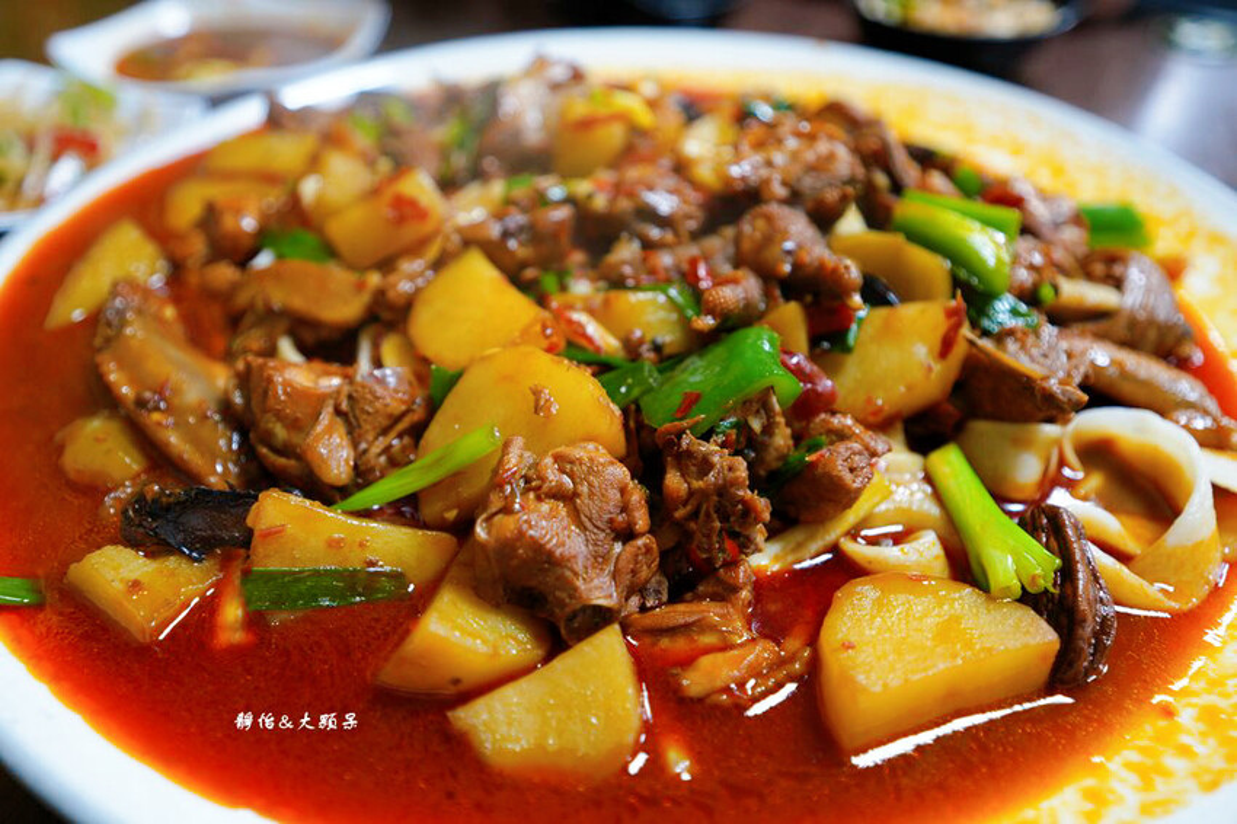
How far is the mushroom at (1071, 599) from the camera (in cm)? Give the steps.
Opposite edges: (1040, 503), (1091, 681)
Physical span ~ 4.8 cm
Apparent span = sqrt((1091 - 1040)**2 + (681 - 503)**2) = 185 px
Focal length ~ 960 px
Distance from the camera = focal length * physical span / apparent span = 960 * 4.8 / 185 = 24.9 cm
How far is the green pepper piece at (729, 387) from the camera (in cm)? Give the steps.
Opposite edges: (641, 417), (789, 370)
Physical span ~ 4.5 cm
Apparent span = sqrt((789 - 641)**2 + (417 - 370)**2) = 155 px
Distance from the camera = focal length * physical span / apparent span = 960 * 4.5 / 155 = 27.9 cm
